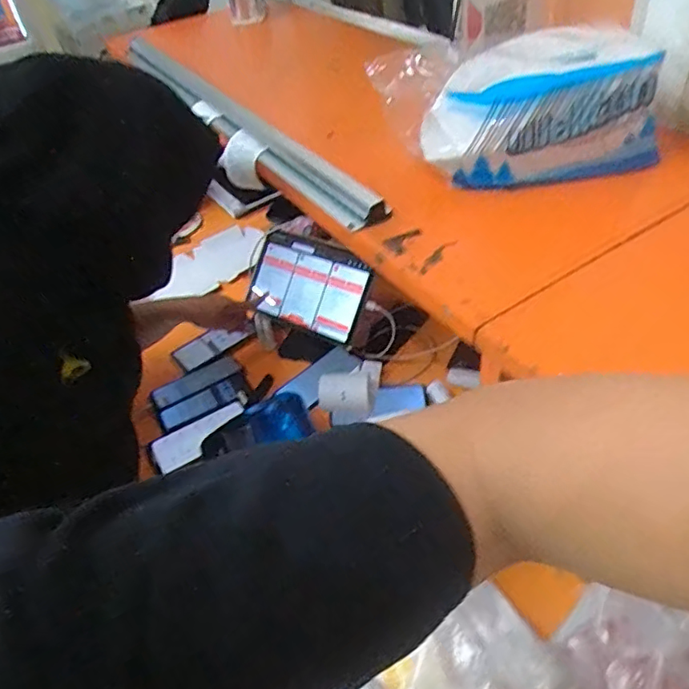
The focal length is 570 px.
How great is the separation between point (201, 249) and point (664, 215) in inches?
36.04

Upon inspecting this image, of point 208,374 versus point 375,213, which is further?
point 208,374

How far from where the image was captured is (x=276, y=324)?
1.061m

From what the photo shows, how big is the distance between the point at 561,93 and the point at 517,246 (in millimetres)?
169

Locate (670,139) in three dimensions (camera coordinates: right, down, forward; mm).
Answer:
(407, -256, 706)

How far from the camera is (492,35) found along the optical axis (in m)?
0.766

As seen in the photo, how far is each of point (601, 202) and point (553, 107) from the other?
11.6 centimetres

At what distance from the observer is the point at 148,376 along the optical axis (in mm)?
1054

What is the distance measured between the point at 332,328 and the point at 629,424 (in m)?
0.854

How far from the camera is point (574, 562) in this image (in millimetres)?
194

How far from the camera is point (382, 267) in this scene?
600 mm

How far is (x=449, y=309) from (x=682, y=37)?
47.0 centimetres

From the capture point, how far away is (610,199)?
2.055 ft

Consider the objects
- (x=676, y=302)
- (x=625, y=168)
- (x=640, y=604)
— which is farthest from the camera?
(x=625, y=168)

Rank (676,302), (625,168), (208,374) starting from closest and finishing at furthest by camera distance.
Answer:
(676,302) → (625,168) → (208,374)

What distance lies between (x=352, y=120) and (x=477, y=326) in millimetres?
505

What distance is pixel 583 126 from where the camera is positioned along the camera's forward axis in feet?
2.028

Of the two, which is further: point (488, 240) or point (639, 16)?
point (639, 16)

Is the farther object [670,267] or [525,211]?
[525,211]

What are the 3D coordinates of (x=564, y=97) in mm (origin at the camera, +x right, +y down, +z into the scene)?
(231, -260, 597)

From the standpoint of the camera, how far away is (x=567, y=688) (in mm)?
594

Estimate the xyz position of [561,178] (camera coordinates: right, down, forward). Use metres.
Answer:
(0.252, -0.193, 0.659)

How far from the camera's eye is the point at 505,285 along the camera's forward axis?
1.777 feet
